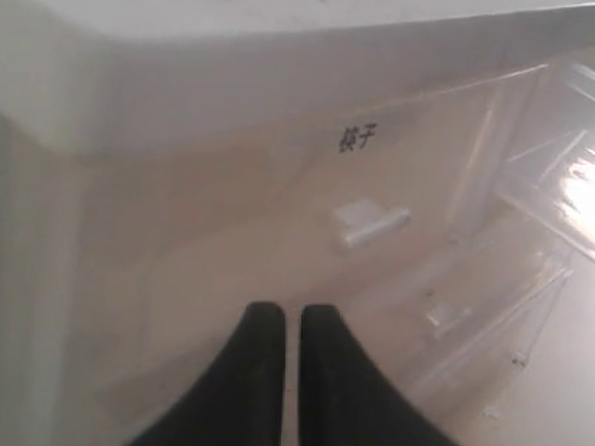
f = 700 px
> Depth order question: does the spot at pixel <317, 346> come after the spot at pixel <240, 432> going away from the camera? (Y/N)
Y
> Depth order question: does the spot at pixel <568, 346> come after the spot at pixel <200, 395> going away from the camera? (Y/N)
Y
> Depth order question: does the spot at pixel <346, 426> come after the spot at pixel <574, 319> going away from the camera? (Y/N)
N
